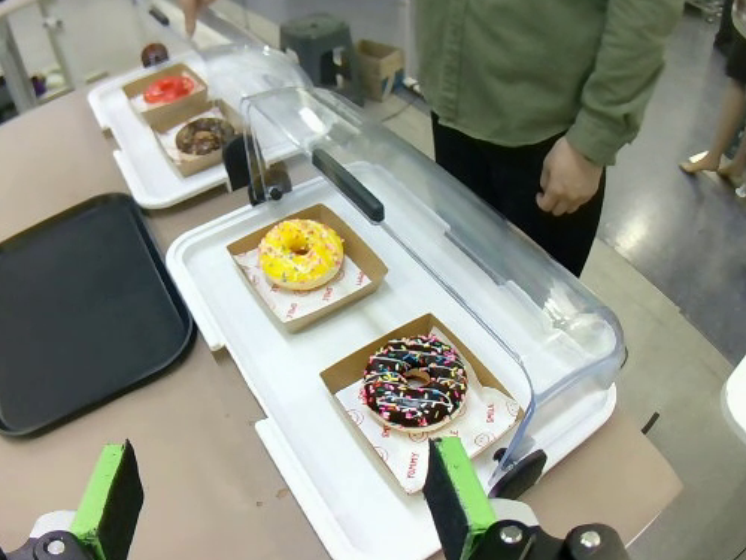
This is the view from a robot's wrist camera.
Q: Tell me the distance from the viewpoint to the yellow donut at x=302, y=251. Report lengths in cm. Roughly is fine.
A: 61 centimeters.
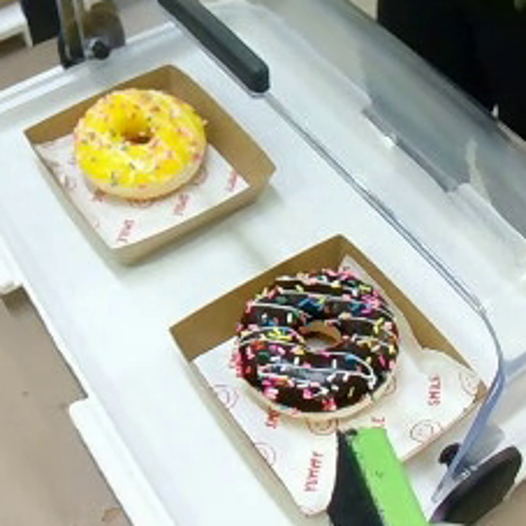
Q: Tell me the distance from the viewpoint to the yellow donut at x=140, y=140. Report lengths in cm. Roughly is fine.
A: 61 centimeters.
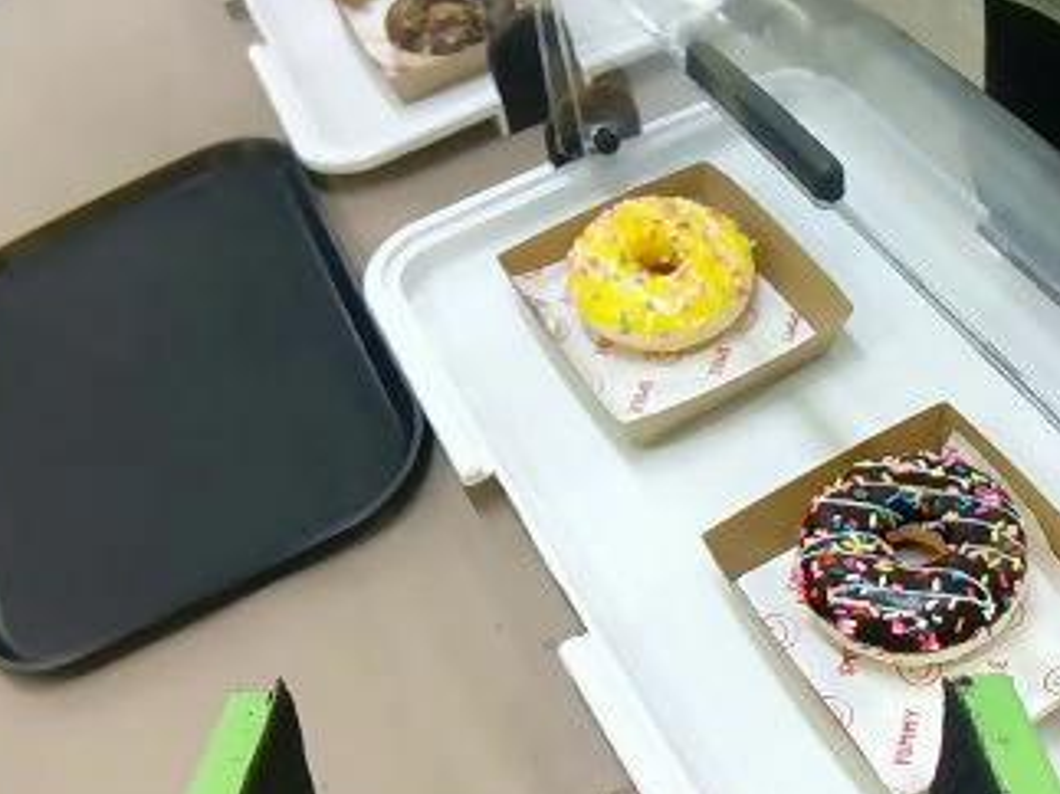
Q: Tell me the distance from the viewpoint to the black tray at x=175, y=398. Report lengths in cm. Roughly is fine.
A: 61 centimeters.
